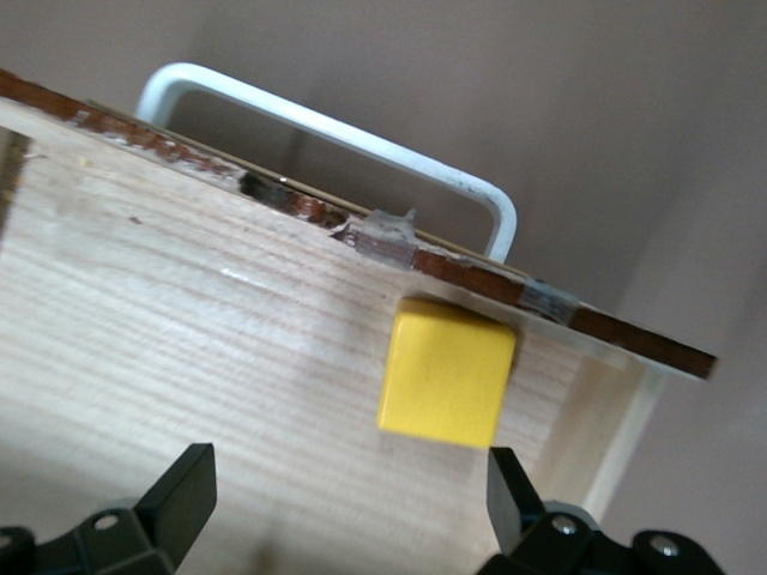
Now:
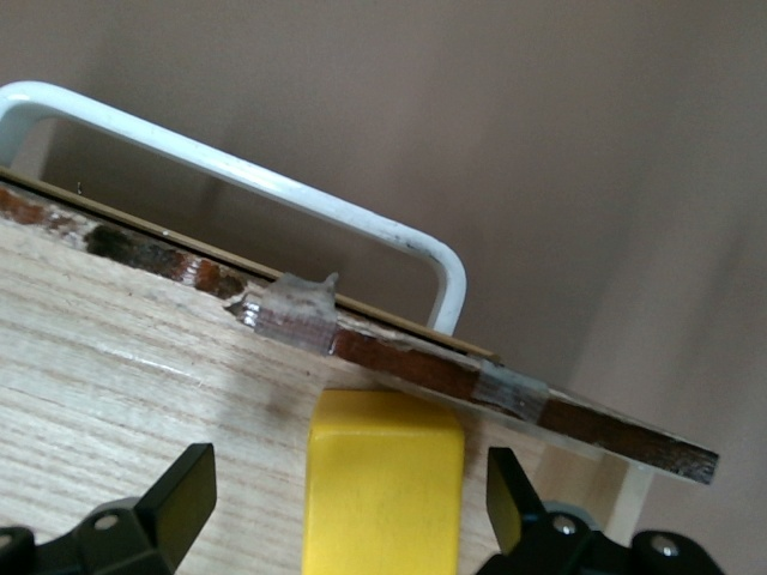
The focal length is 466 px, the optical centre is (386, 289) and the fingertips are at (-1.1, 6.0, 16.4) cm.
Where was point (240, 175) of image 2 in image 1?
[329, 130]
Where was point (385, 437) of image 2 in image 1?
[450, 332]
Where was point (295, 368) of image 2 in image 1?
[374, 292]
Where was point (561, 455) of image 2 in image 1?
[593, 368]
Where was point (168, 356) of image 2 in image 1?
[275, 279]
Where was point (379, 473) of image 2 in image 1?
[445, 357]
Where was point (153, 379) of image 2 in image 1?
[264, 297]
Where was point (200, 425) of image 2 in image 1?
[299, 335]
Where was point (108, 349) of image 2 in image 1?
[230, 273]
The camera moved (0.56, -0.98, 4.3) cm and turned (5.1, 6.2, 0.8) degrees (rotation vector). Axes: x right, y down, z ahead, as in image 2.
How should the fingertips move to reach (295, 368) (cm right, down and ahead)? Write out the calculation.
In image 1: (374, 292)
Lens distortion: small
Without the rotation = (374, 292) rotated by (-5.1, -6.2, -0.8) degrees = (323, 334)
Disparity in y = 334 - 368 = -34 px
Pixels from centre = 334 - 289 = 45 px
Depth = (focal length * move down - pixels from centre * move ahead) / disparity = (466 * (-0.98) - 45 * 4.3) / (-34) = (-456.68 - 193.5) / (-34) = -650.18 / (-34) = 19.1 cm
Right of the camera = (x - centre x) * depth / focal length = (295 - 386) * 19.1 / 466 = -3.7 cm
Down from the camera = (y - centre y) * depth / focal length = (368 - 289) * 19.1 / 466 = 3.2 cm
From the fingertips = (right, down, depth) - fingertips = (-3.7, 3.2, 19.1) - (-1.1, 6.0, 16.4) = (-2.6, -2.8, 2.7) cm
Between the fingers? no
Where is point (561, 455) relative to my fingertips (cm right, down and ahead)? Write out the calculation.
In image 1: (593, 368)
Lens distortion: small
Without the rotation = (593, 368) rotated by (-5.1, -6.2, -0.8) degrees = (540, 405)
Disparity in y = 405 - 455 = -50 px
Pixels from centre = 405 - 289 = 116 px
Depth = (focal length * move down - pixels from centre * move ahead) / disparity = (466 * (-0.98) - 116 * 4.3) / (-50) = (-456.68 - 498.8) / (-50) = -955.48 / (-50) = 19.1 cm
Right of the camera = (x - centre x) * depth / focal length = (561 - 386) * 19.1 / 466 = 7.2 cm
Down from the camera = (y - centre y) * depth / focal length = (455 - 289) * 19.1 / 466 = 6.8 cm
From the fingertips = (right, down, depth) - fingertips = (7.2, 6.8, 19.1) - (-1.1, 6.0, 16.4) = (8.3, 0.8, 2.7) cm
Between the fingers? no
